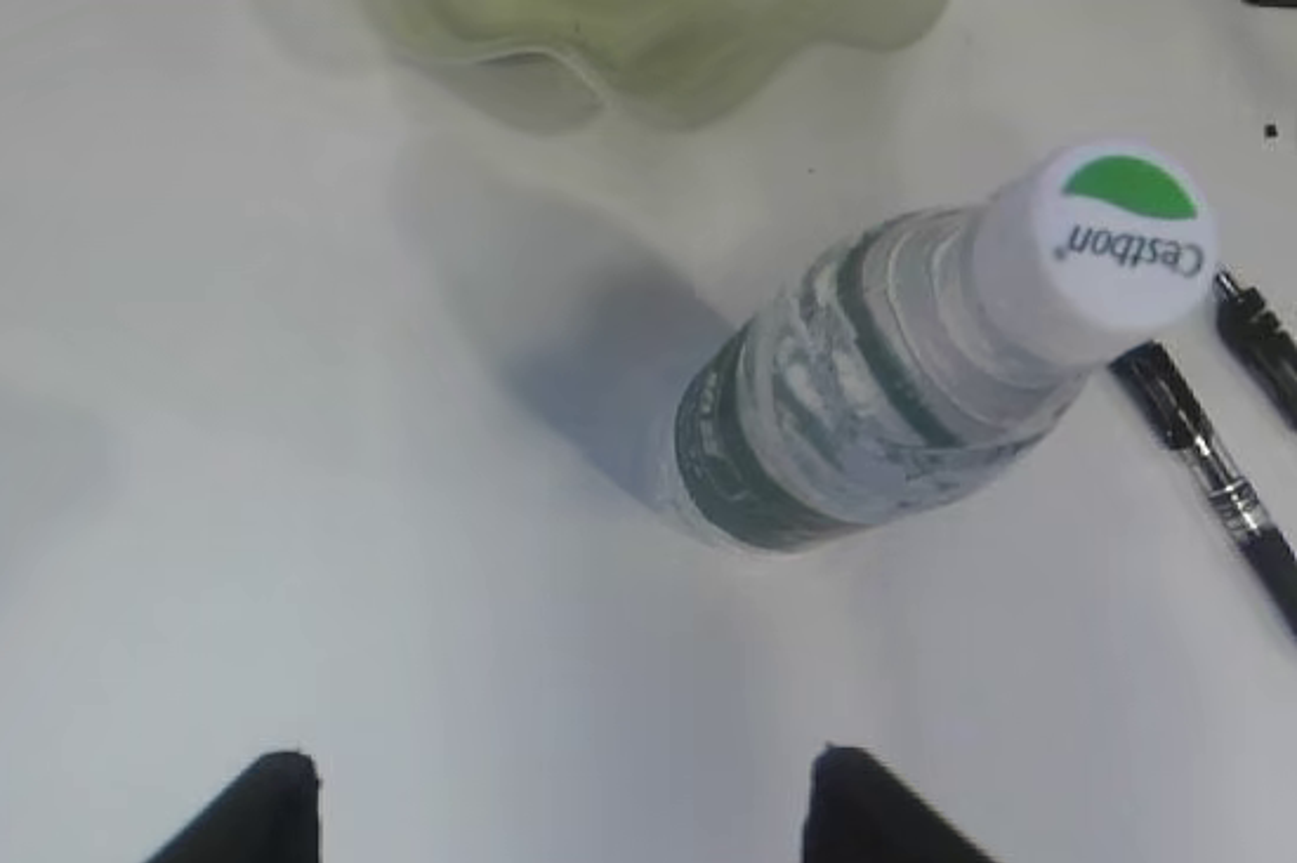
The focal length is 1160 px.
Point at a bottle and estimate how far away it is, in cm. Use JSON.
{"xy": [944, 336], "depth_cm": 19.4}
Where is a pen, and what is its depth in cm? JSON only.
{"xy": [1147, 371], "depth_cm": 35.8}
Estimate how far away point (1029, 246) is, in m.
0.17
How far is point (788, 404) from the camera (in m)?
0.23
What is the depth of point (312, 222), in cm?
32.4
